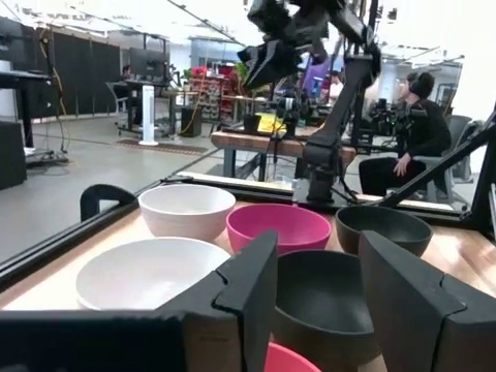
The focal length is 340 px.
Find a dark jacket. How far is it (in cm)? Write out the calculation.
Location: (423, 135)
Edges: (422, 99), (424, 155)
Size in the image = √((424 − 422)² + (155 − 99)²) = 56 px
Real size ≈ 30.3 cm
Distance from the camera = focal length × real size / size in the image = 340 × 30.3 / 56 = 184.0 cm
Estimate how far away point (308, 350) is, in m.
0.279
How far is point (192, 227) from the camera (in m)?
0.495
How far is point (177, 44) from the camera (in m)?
5.050
